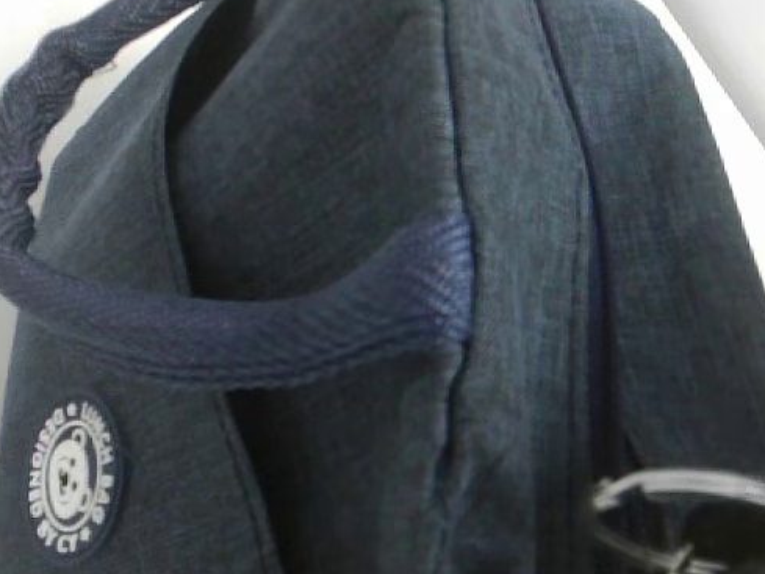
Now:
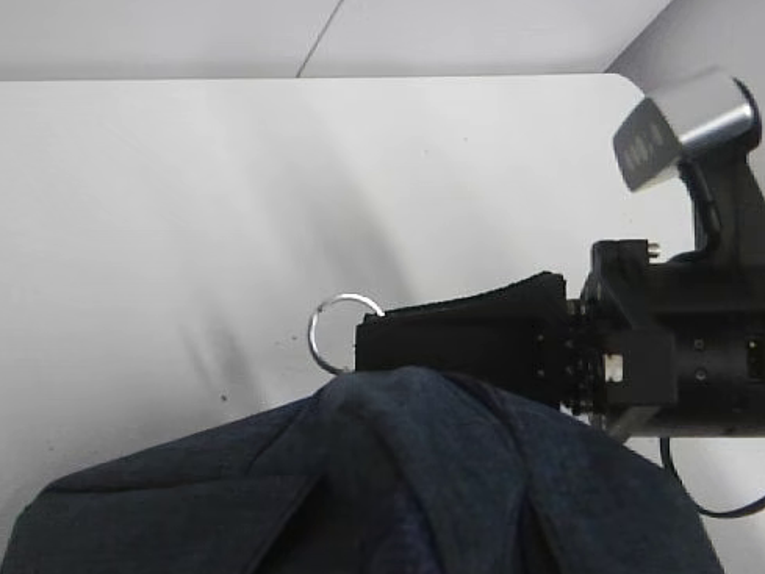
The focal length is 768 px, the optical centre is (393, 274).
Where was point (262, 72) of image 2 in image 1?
out of view
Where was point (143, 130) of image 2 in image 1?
out of view
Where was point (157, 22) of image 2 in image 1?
out of view
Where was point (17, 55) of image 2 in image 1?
out of view
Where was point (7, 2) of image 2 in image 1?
out of view
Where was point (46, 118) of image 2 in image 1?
out of view
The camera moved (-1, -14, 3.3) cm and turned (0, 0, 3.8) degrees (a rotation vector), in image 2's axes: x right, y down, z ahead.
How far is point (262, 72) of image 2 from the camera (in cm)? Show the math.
In image 1: out of view, so can't triangulate
Depth by eye ≈ 48.7 cm
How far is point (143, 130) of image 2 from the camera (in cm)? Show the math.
In image 1: out of view, so can't triangulate
Depth by eye ≈ 43.6 cm
